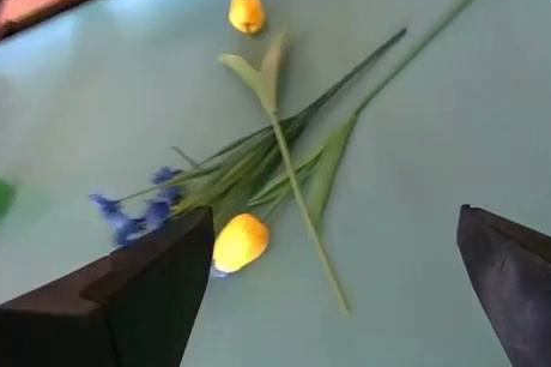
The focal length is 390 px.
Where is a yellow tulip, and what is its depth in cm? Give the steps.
Location: (247, 13)
Endpoints: (230, 8), (265, 17)
Apparent size = sqrt((265 - 230)^2 + (17 - 8)^2) = 36 px
Physical size ≈ 3.6 cm
Depth = focal length * physical size / apparent size = 390 * 3.6 / 36 = 39.0 cm
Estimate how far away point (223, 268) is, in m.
0.285
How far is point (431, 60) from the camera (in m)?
0.315
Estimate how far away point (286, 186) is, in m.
0.313
